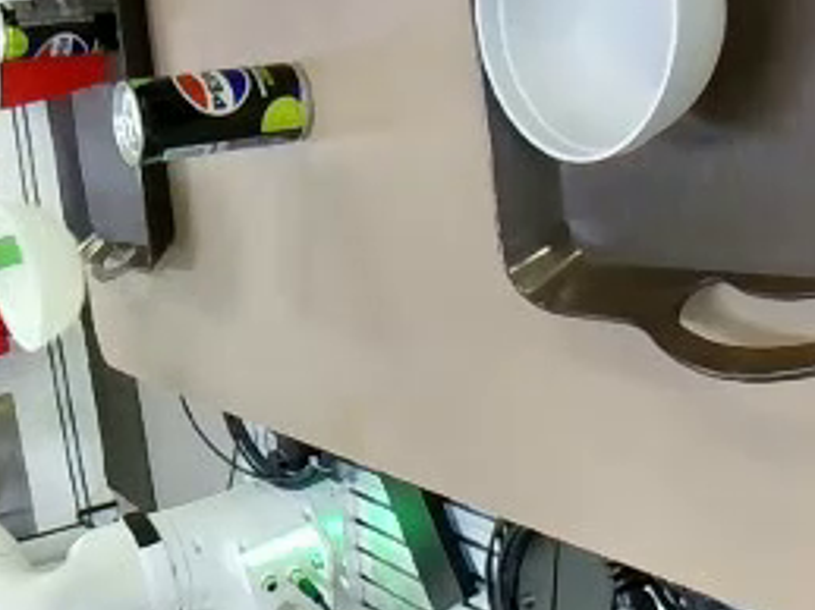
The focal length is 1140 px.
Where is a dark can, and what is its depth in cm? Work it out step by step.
Position in the image: (224, 108)
Edge pixels: (114, 126), (310, 98)
Span in pixels = √((310 − 114)² + (126 − 98)²) = 198 px
Actual span ≈ 12.3 cm
Distance from the camera = focal length × actual span ÷ span in pixels = 1140 × 12.3 ÷ 198 = 70.8 cm
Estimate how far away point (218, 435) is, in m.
1.250
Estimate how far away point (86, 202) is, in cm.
119.4
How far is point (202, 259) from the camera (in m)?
0.925
